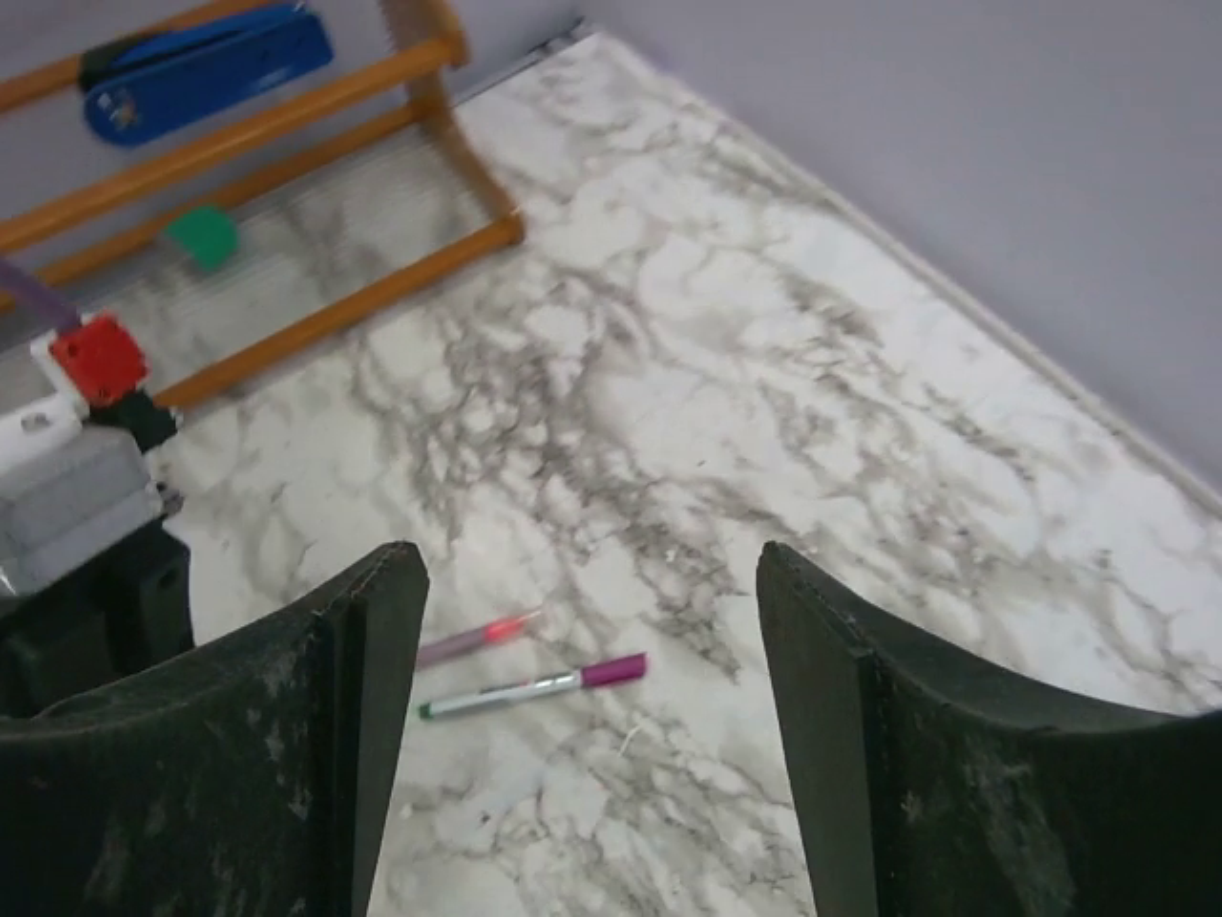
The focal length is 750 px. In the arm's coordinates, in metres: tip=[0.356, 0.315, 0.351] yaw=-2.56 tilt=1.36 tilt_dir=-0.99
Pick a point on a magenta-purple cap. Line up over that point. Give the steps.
Magenta-purple cap: pixel (617, 669)
Spot straight below the gripper: (613, 760)
Offset right in the picture ≈ 0.003 m
Offset up in the picture ≈ 0.052 m
Picture right, in the arm's axes = (cos(yaw), sin(yaw)) = (cos(-2.56), sin(-2.56)) = (-0.836, -0.549)
Picture up, in the arm's axes = (-sin(yaw), cos(yaw)) = (0.549, -0.836)
Move = offset right × picture right + offset up × picture up = 0.003 × (-0.836, -0.549) + 0.052 × (0.549, -0.836) = (0.026, -0.045) m
Target = tip + move = (0.356, 0.315) + (0.026, -0.045) = (0.382, 0.270) m
Distance to move = √(0.026² + (-0.045)²) = 0.052 m
Already lined up (within 0.02 m)? 0.052 ≥ 0.02, so no
